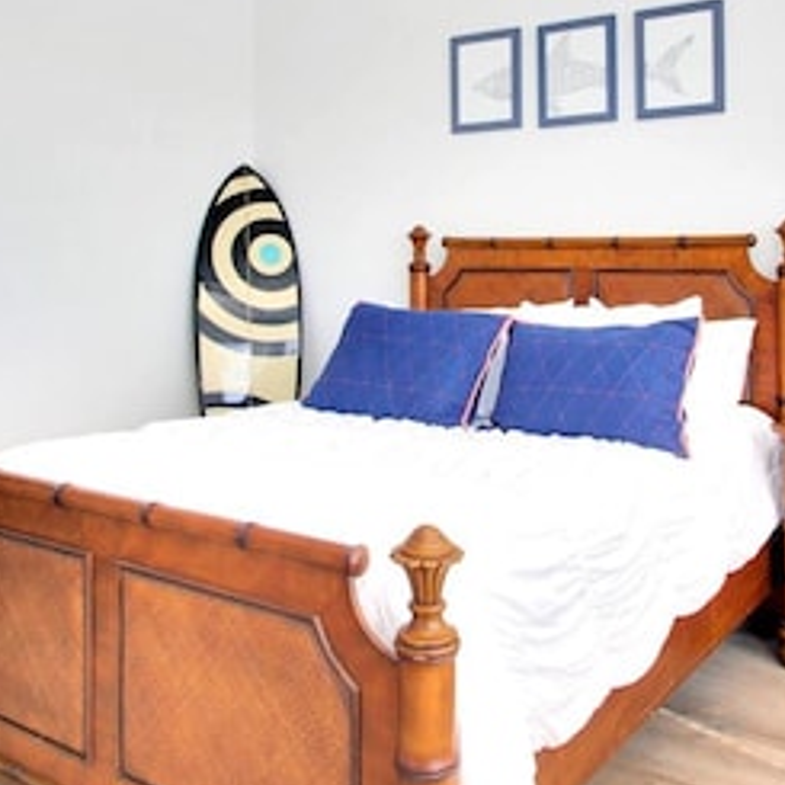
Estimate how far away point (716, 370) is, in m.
3.191
